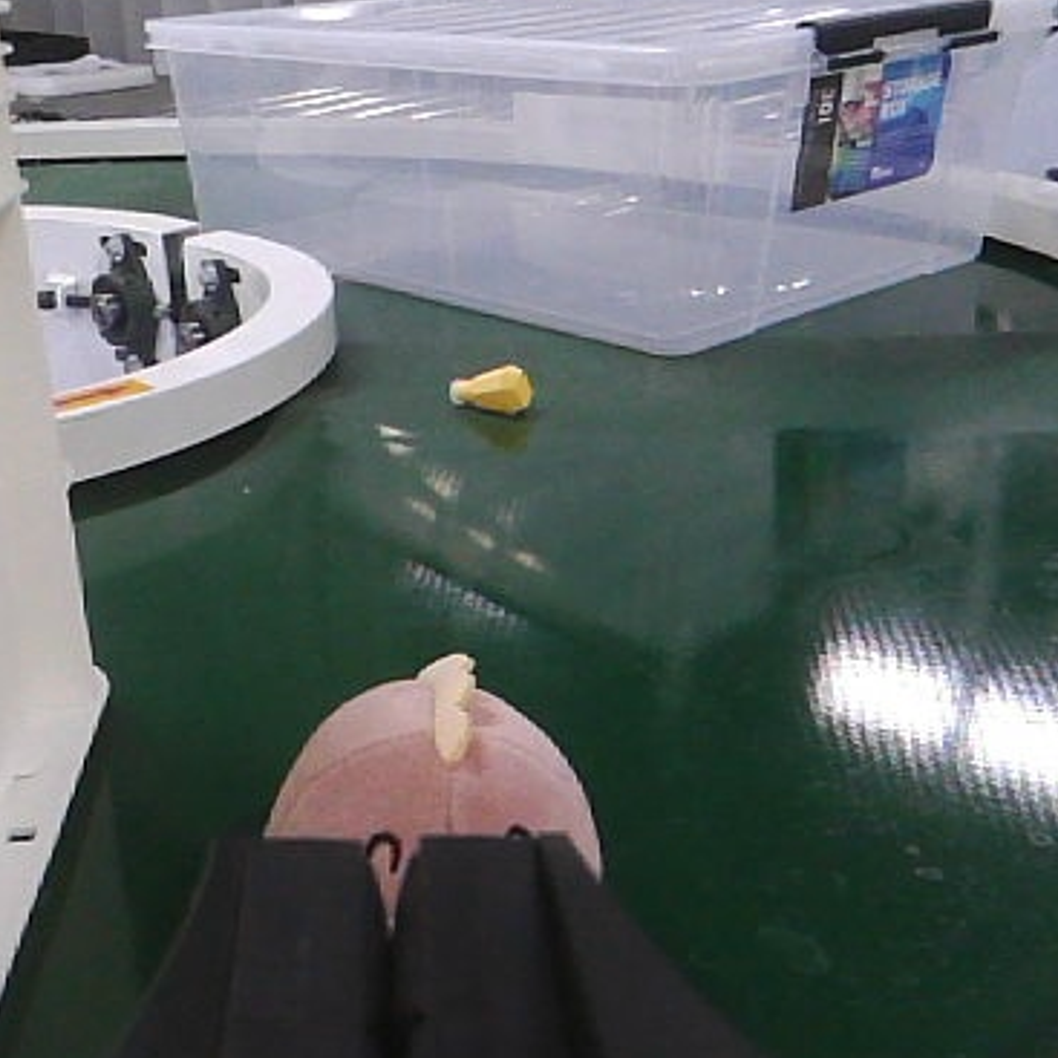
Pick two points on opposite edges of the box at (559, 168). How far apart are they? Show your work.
Actual span ~ 58.9 cm
Edges: (193, 165), (985, 173)
Span in the image = sqrt((985 - 193)**2 + (173 - 165)**2) = 792 px
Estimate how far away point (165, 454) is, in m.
0.692
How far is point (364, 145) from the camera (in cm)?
97.2
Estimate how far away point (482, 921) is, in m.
0.102
